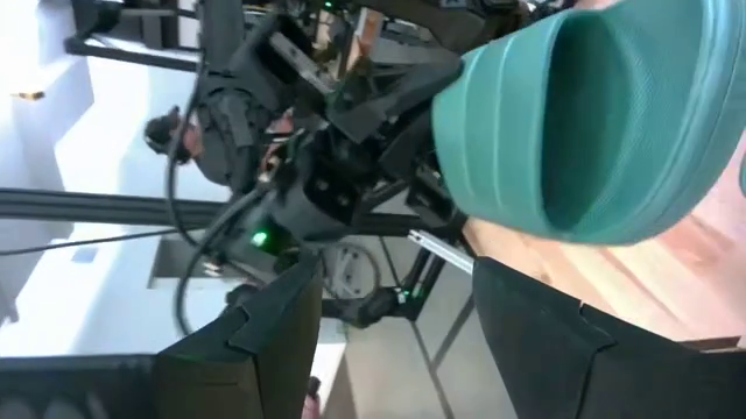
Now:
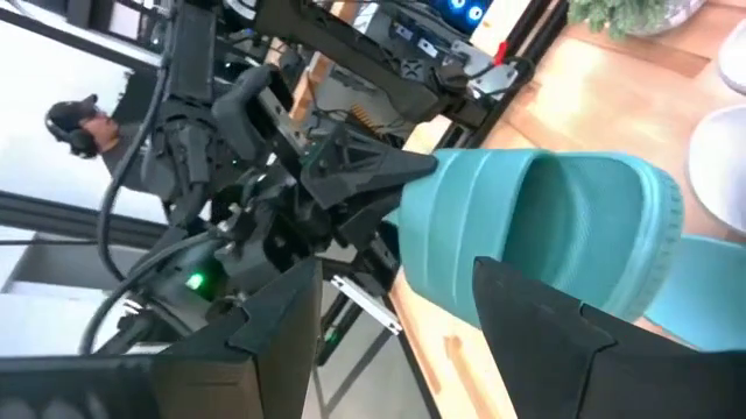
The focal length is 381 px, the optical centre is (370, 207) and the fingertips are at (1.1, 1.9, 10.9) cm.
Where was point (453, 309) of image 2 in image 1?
[504, 219]
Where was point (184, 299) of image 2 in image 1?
[253, 256]
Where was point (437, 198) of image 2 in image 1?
[468, 101]
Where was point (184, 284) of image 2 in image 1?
[250, 243]
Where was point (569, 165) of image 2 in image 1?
[616, 19]
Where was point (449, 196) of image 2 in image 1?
[479, 95]
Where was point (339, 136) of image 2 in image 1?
[363, 67]
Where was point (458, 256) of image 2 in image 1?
[497, 158]
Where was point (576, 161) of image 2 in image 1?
[624, 11]
